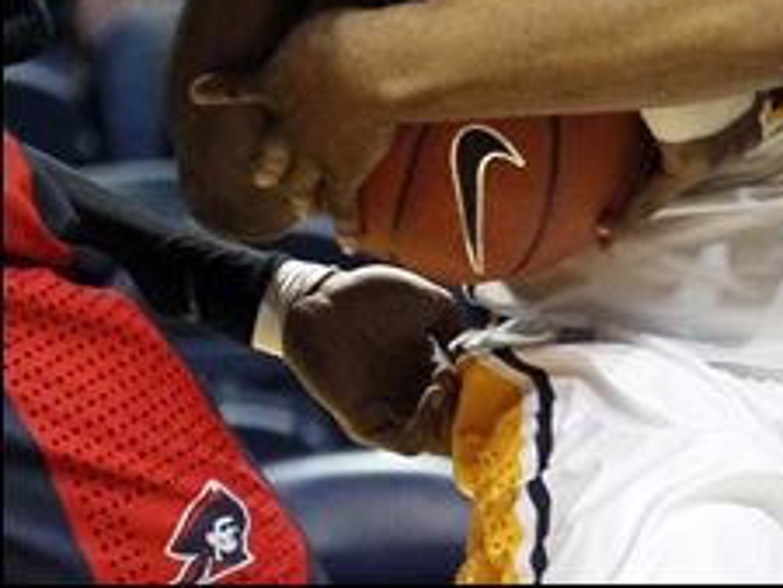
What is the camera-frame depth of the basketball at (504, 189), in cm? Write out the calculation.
Opposite edges: (354, 208), (642, 189)
True size across the line of sight: about 23.8 cm
Size in the image = sqrt((642 - 354)^2 + (208 - 189)^2) = 289 px
Focal length: about 5990 px
Depth = focal length * true size / size in the image = 5990 * 23.8 / 289 = 493.3 cm
